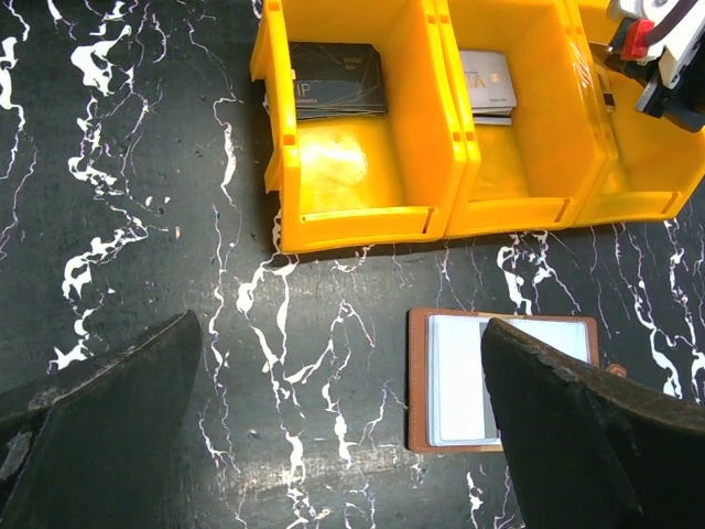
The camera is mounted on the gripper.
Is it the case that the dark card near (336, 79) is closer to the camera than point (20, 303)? No
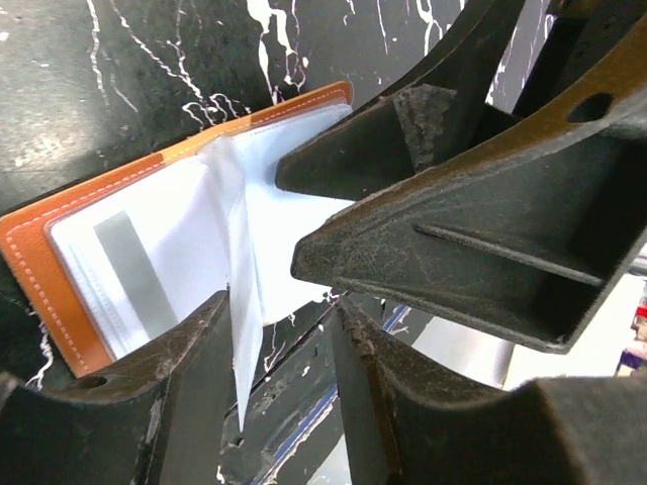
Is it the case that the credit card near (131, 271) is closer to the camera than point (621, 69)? No
